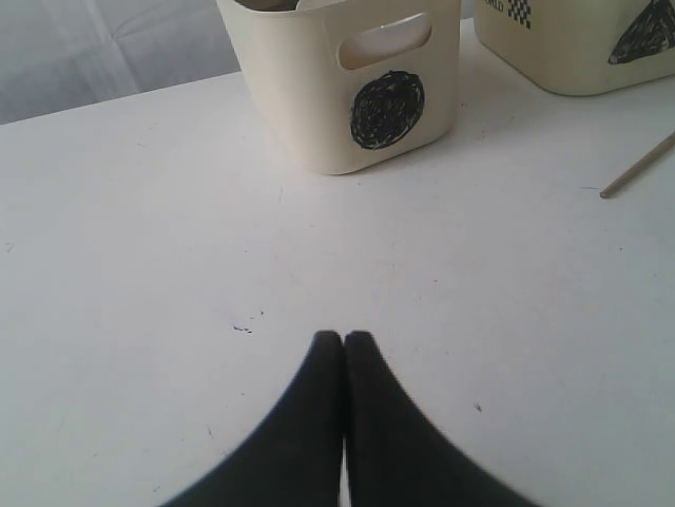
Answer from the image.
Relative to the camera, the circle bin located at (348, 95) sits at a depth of 40.7 centimeters.
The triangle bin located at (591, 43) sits 44.7 centimeters from the camera.
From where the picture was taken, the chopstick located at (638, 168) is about 40.4 centimeters away.
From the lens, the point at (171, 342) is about 34.4 centimeters away.
